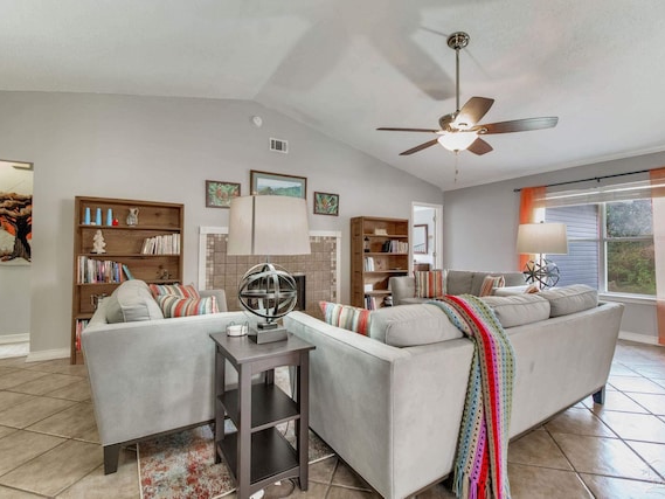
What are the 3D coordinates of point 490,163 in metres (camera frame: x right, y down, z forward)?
(2.46, -1.35, 4.94)

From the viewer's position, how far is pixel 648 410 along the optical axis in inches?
89.4

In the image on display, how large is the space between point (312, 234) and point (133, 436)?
347 centimetres

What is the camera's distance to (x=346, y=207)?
523cm

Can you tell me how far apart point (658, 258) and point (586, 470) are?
3565 mm

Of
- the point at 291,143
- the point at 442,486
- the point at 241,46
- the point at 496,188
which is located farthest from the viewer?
the point at 496,188

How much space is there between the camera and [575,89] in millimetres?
3019

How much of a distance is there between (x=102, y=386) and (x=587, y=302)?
2957 mm

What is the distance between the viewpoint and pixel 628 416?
7.19 feet

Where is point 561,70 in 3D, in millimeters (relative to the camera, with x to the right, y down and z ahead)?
(2024, -1580, 2801)

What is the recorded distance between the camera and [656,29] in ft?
7.57

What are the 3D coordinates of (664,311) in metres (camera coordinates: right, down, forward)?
(3.97, 0.74, 3.79)

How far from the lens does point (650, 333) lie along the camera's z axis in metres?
3.98

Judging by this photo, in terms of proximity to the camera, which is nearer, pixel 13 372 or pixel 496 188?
pixel 13 372

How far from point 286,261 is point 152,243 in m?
1.70

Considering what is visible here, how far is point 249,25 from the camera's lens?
2603 mm

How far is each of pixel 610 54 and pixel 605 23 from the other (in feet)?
1.24

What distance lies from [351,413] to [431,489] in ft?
1.91

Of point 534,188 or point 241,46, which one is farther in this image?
point 534,188

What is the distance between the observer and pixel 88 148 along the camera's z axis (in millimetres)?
3460

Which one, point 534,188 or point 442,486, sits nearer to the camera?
point 442,486

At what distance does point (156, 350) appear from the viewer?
1.65 metres

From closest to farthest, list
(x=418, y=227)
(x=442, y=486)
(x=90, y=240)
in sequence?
(x=442, y=486), (x=90, y=240), (x=418, y=227)
